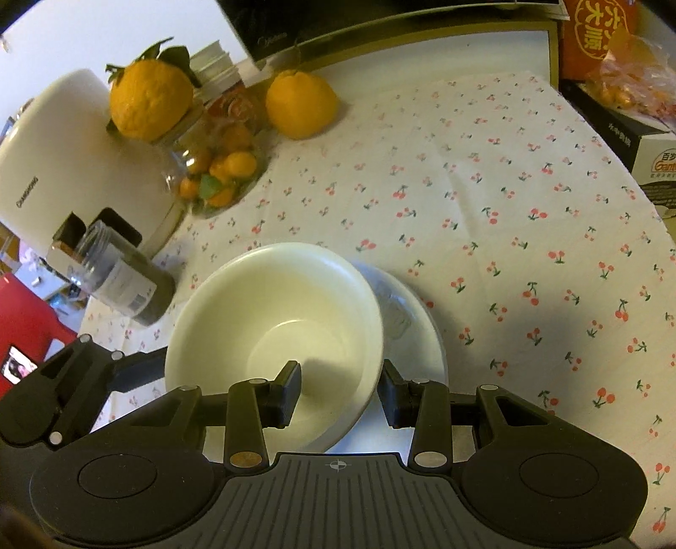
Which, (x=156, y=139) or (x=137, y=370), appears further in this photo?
(x=156, y=139)

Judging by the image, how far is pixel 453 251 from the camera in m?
0.234

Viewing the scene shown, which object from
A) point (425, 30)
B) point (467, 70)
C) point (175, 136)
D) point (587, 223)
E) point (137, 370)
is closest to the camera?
point (137, 370)

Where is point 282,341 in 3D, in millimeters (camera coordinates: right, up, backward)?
(-31, -28, -169)

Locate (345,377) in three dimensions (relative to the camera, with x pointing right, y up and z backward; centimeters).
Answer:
(0.3, -4.1, -14.6)

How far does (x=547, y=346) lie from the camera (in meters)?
0.172

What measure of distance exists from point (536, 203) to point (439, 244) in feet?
0.325

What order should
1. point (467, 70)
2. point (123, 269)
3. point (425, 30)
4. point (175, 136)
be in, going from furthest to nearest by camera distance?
1. point (467, 70)
2. point (425, 30)
3. point (175, 136)
4. point (123, 269)

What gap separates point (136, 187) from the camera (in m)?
0.331

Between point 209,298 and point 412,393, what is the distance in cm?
11.3

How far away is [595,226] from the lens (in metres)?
0.193

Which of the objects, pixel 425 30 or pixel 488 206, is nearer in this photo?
pixel 488 206

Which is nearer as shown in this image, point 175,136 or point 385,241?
point 385,241

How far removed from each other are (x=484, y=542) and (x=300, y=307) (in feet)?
0.464

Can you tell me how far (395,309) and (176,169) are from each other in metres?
0.328

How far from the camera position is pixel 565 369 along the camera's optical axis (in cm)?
16.0

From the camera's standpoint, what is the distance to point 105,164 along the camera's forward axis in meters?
0.283

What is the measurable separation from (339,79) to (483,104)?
21.6 centimetres

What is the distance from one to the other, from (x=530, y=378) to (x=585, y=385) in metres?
0.041

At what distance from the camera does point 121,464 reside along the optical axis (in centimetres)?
4.6

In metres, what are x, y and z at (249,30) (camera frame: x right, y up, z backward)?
(-0.115, 0.337, -0.291)

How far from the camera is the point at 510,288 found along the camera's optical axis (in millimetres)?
202

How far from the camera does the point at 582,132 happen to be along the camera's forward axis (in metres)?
0.238
